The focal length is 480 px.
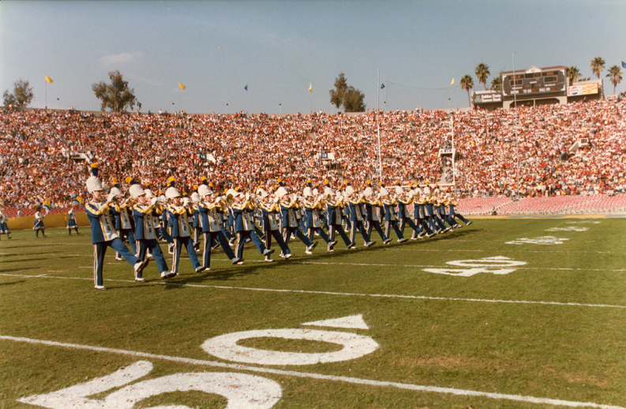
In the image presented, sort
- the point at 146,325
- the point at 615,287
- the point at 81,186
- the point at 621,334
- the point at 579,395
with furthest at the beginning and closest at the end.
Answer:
the point at 81,186 > the point at 615,287 > the point at 146,325 > the point at 621,334 > the point at 579,395

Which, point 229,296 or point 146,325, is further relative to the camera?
point 229,296

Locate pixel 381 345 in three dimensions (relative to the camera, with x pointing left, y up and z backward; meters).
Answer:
(-0.69, -1.41, -4.82)

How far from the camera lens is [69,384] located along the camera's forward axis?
4.10 m

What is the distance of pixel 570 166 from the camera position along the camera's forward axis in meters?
39.9

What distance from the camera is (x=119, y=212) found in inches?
447

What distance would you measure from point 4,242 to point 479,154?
3744 cm

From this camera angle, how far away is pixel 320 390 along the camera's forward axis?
3797 millimetres

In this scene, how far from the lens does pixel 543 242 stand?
14359 mm

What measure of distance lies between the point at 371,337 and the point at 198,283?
4.65m

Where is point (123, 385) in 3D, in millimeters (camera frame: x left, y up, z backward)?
(1582, -1513, -4027)

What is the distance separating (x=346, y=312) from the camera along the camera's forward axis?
6.30 meters

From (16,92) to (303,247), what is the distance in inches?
2569

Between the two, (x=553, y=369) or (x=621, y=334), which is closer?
(x=553, y=369)

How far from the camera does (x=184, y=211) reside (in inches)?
397

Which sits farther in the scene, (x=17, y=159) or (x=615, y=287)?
(x=17, y=159)

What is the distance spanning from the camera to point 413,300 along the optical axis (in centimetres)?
682

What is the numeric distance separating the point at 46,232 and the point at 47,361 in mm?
25895

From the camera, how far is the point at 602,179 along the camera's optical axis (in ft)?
120

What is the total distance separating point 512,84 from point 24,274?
57.2m

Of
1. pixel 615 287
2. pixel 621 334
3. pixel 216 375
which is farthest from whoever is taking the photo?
pixel 615 287

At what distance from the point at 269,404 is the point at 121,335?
8.84 feet

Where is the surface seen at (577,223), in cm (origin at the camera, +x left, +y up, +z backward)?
(-1180, -86, -2153)
